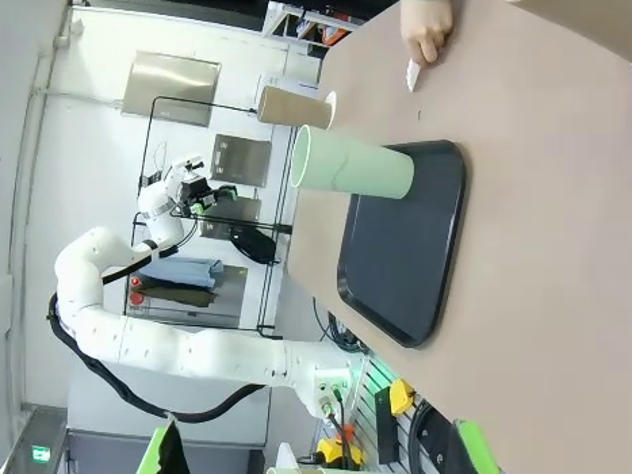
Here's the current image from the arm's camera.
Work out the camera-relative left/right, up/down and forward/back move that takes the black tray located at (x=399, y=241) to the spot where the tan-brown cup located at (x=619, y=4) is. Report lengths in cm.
right 5.1, up 8.8 and back 47.9

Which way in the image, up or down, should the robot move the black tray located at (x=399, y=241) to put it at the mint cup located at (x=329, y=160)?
up

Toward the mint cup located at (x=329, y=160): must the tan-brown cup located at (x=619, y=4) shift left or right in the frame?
left

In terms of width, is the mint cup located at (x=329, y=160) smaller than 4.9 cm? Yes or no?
no

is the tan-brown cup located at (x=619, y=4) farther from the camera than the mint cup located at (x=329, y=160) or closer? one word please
closer

